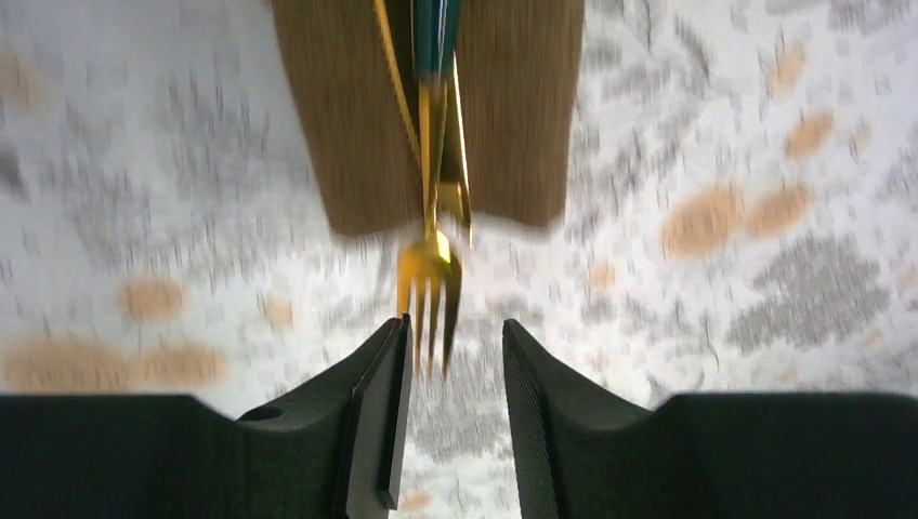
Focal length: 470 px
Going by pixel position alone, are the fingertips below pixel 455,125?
Yep.
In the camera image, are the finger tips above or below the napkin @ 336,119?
In the camera image, the finger tips are below the napkin @ 336,119.
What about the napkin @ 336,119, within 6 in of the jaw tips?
yep
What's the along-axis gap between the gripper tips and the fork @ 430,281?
24 mm along the approach axis.
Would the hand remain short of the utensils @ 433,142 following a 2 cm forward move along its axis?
yep
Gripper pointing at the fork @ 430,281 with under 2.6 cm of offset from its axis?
yep
